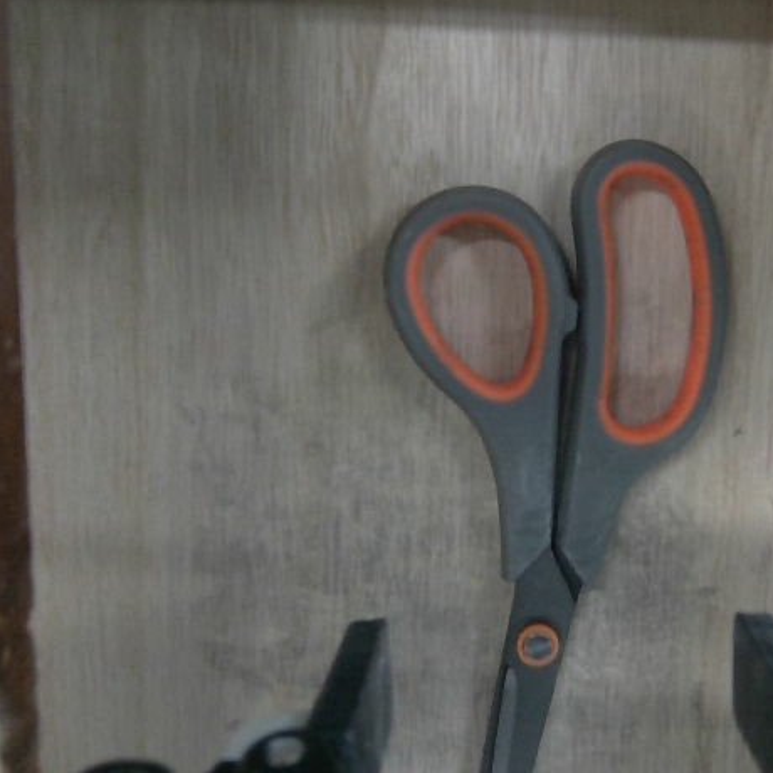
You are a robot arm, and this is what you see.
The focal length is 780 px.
> Please check if the fingers are aligned to the handle at 607,454 within 0.02 metres.
no
> How far off is the handle at 607,454 from whoever took this picture? No need to be exact.
About 0.18 metres from the camera.
